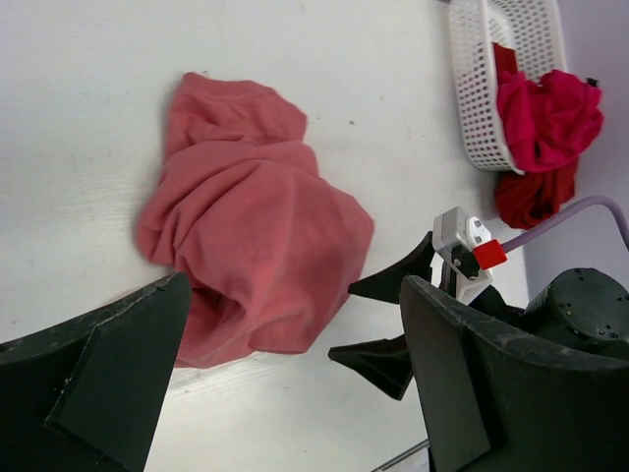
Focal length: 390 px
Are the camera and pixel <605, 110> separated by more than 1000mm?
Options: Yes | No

No

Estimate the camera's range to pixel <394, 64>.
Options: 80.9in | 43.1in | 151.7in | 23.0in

23.0in

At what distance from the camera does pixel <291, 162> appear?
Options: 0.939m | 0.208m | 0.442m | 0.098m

0.442m

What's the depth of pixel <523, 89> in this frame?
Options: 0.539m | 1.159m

0.539m

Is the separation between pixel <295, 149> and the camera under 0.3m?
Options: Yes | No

No

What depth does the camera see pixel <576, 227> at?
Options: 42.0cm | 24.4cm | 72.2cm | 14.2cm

72.2cm

